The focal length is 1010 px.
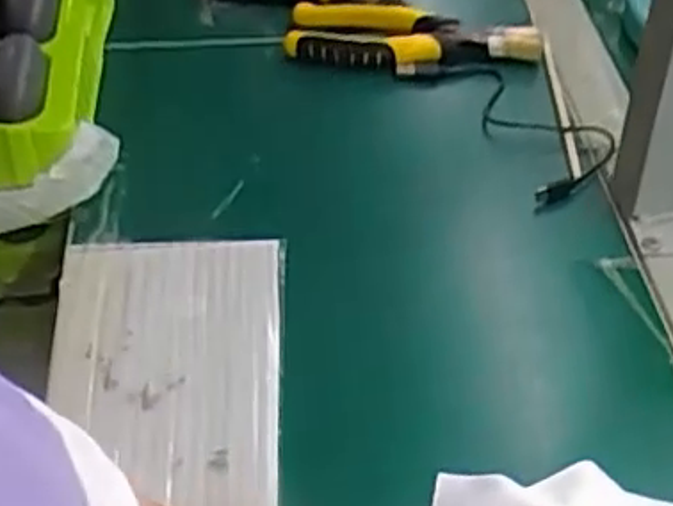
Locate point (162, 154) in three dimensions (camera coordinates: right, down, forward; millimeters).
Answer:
(-123, -69, 762)

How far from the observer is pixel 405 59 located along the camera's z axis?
67.1 cm

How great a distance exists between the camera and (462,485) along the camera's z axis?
42.7cm

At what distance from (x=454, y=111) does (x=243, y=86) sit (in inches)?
5.72

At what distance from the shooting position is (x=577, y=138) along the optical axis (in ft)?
2.00

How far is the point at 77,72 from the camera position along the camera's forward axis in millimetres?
597

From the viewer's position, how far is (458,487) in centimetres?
42.7

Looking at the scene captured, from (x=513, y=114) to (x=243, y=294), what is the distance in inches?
8.83

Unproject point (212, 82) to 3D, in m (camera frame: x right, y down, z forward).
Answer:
(-0.082, -0.114, 0.723)

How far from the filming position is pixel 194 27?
2.426ft

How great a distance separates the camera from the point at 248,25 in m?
0.72

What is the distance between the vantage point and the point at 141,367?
1.597 ft

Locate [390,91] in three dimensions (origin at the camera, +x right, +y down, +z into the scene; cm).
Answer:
(3.8, -10.5, 68.8)

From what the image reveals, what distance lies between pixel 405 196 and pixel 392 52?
0.11m

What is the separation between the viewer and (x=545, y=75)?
26.05 inches
